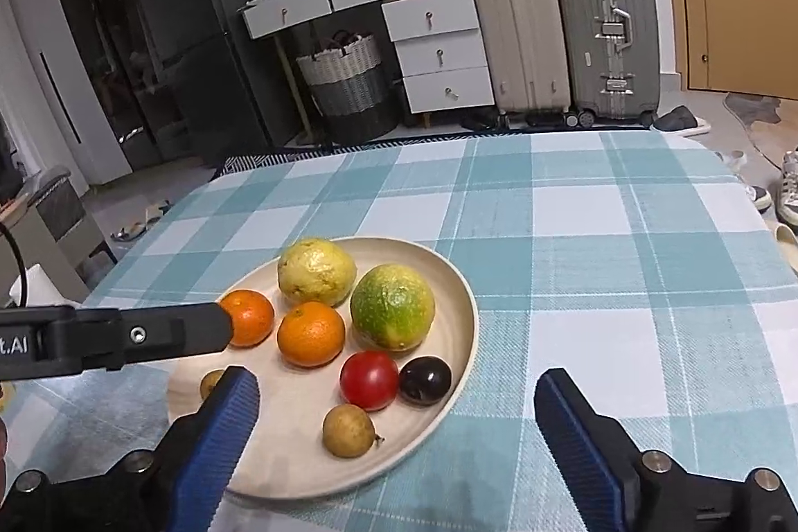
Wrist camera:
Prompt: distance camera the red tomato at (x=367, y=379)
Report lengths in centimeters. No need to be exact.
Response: about 21 centimeters

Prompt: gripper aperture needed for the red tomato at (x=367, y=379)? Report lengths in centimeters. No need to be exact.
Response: about 3 centimeters

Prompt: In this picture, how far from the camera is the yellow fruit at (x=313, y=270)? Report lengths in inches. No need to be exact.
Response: about 11 inches

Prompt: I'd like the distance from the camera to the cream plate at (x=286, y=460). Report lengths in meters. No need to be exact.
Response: about 0.21 meters

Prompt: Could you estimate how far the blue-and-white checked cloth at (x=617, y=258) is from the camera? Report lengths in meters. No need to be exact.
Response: about 0.26 meters

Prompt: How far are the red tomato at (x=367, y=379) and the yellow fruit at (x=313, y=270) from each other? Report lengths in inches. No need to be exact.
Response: about 4 inches

